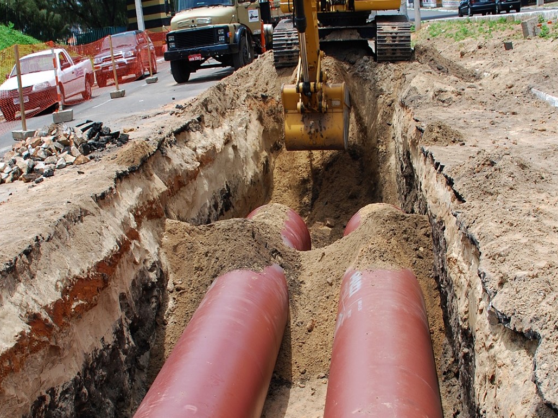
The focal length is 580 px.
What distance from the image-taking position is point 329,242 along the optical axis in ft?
28.4

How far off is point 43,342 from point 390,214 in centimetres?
355

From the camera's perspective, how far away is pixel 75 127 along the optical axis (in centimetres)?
829

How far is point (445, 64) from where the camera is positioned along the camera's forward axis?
11.5 metres

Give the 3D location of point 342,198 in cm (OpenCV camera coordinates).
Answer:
(105, -17, 951)

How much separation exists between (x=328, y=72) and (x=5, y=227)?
6.61 m

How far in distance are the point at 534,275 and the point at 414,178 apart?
399 centimetres

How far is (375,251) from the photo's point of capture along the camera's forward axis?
5.39 m

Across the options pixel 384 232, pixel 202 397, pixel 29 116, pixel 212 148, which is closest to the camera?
pixel 202 397

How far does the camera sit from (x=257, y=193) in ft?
31.1

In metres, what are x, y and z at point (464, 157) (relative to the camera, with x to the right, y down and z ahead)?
(1.85, -0.52, 5.77)

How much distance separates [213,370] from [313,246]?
465cm

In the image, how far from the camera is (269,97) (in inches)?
408

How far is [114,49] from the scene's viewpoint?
2051 cm

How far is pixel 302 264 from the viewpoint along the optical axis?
620 cm

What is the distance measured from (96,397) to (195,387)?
41.7 inches

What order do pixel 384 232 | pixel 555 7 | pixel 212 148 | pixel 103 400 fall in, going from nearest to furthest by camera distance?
pixel 103 400 < pixel 384 232 < pixel 212 148 < pixel 555 7

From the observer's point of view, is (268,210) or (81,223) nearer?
(81,223)

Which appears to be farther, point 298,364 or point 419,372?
point 298,364

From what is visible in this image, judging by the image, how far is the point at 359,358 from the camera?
4003mm

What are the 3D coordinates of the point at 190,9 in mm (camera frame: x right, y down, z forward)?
(-2497, -5655, 16299)

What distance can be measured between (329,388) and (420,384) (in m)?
0.65

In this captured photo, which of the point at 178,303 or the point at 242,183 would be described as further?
the point at 242,183
